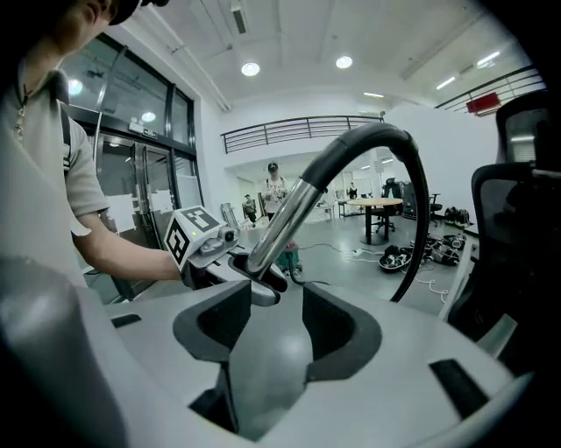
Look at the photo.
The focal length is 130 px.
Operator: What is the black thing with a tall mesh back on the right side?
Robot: It is an office chair.
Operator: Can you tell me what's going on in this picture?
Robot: A wide fisheye view from just behind a gripper's dark jaws shows a person on the left holding a device with black-and-white markers beside a curved black and metal tube, in a bright white room with other people, chairs and a round table.
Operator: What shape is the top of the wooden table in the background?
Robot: The tabletop is round.
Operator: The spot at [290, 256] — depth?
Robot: 1.68 m
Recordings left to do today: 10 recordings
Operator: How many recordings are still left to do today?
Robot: 10 recordings
